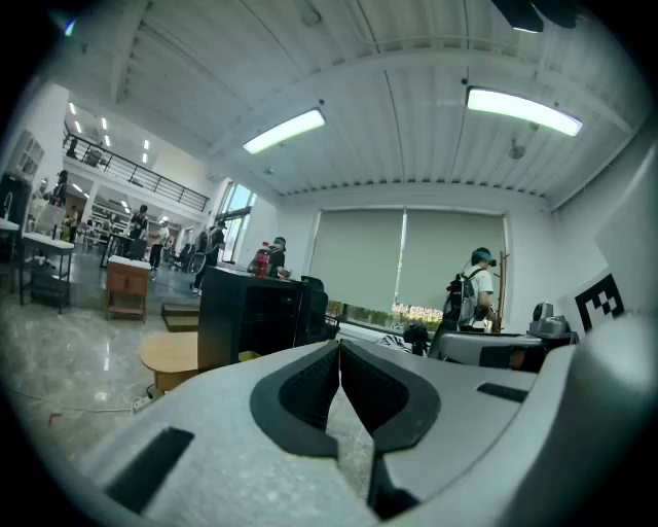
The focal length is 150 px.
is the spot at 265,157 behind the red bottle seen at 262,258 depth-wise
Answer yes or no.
yes
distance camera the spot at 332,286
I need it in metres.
Close to 2.818 m.
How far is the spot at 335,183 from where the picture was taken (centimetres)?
The camera is 273.9 cm from the spot at 335,183.
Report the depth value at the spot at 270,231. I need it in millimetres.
Approximately 3435 mm.
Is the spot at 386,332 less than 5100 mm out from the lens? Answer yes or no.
yes
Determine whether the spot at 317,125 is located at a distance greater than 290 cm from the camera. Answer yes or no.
no
